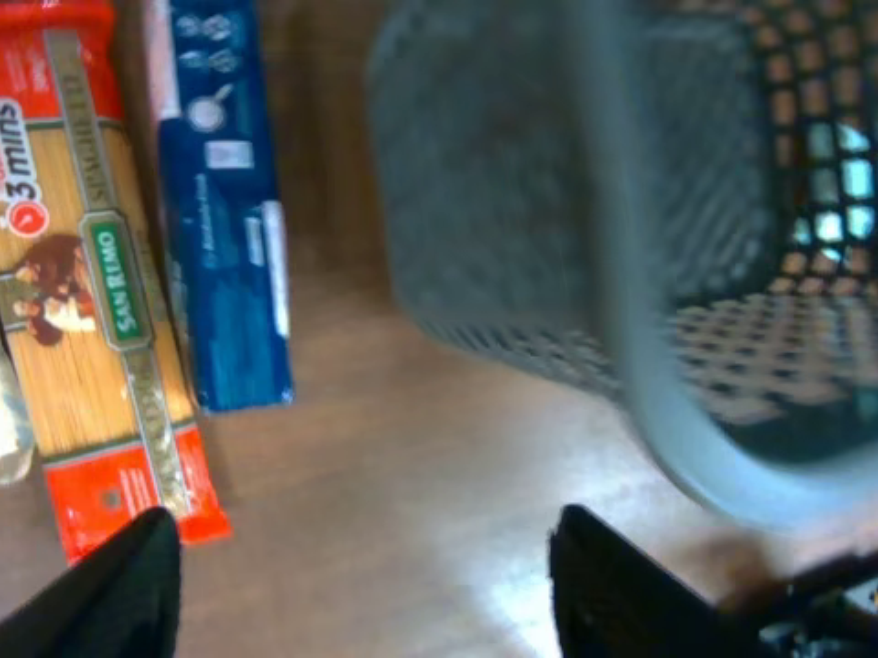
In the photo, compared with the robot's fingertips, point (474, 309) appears higher.
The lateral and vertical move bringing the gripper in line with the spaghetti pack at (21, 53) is 19.6 cm to the left and 6.7 cm up.
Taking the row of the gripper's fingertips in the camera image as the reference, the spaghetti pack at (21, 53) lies above it.
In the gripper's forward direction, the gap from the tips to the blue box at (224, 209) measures 23.9 cm.
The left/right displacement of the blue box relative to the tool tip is 8.5 cm to the left.
